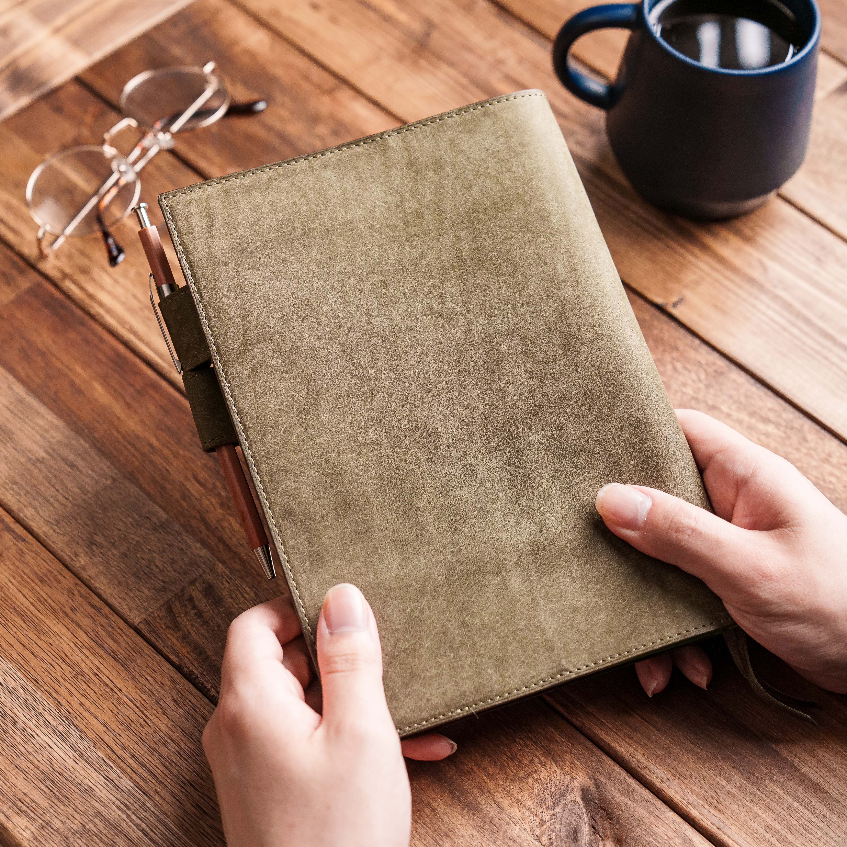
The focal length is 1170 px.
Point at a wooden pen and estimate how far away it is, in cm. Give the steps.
Location: (224, 450)
Endpoints: (135, 208), (270, 577)
Size in the image = √((270 - 135)² + (577 - 208)²) = 393 px
True size ≈ 14.5 cm
Depth = focal length × true size / size in the image = 1170 × 14.5 / 393 = 43.2 cm
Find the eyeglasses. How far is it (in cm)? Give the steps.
Location: (113, 173)
Endpoints: (36, 236), (214, 69)
Size in the image = √((214 - 36)² + (236 - 69)²) = 244 px
True size ≈ 11.4 cm
Depth = focal length × true size / size in the image = 1170 × 11.4 / 244 = 54.7 cm
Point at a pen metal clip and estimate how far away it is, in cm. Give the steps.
Location: (162, 328)
Endpoints: (147, 278), (180, 375)
Size in the image = √((180 - 147)² + (375 - 278)²) = 102 px
True size ≈ 4.0 cm
Depth = focal length × true size / size in the image = 1170 × 4.0 / 102 = 45.9 cm
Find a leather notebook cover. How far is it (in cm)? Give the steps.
Location: (444, 401)
Endpoints: (337, 146), (566, 680)
Size in the image = √((566 - 337)² + (680 - 146)²) = 581 px
True size ≈ 20.7 cm
Depth = focal length × true size / size in the image = 1170 × 20.7 / 581 = 41.7 cm
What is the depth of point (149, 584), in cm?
46.3
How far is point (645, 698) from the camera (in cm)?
44.3
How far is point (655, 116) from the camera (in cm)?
48.3
